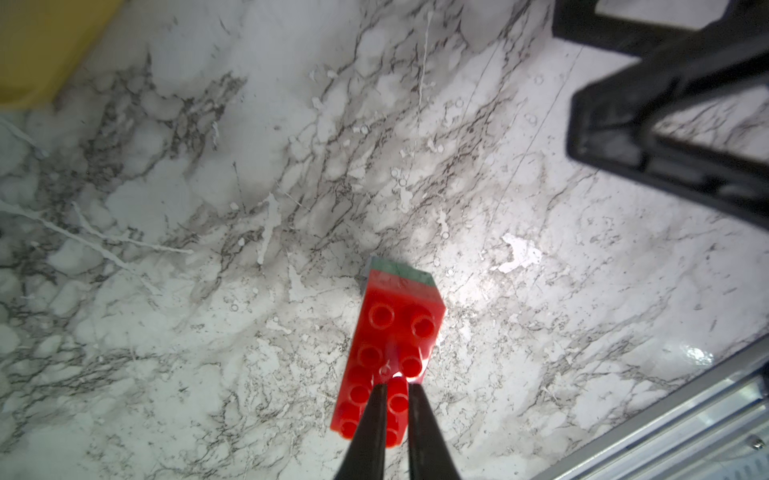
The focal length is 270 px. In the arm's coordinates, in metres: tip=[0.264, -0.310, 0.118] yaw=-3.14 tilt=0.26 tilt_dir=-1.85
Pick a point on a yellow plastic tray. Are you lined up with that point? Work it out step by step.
Yellow plastic tray: at (76, 21)
Spot straight below the gripper: (391, 374)
Offset right in the picture ≈ -0.171 m
Offset up in the picture ≈ 0.153 m
Picture right, in the arm's axes = (cos(yaw), sin(yaw)) = (cos(-3.14), sin(-3.14)) = (-1.000, -0.002)
Picture up, in the arm's axes = (-sin(yaw), cos(yaw)) = (0.002, -1.000)
Move = offset right × picture right + offset up × picture up = -0.171 × (-1.000, -0.002) + 0.153 × (0.002, -1.000) = (0.171, -0.153) m
Goal = tip + move = (0.264, -0.310) + (0.171, -0.153) = (0.435, -0.463) m
Length of the move = √(0.171² + (-0.153)²) = 0.229 m
Lined up (within 0.02 m)? 0.229 ≥ 0.02, so no
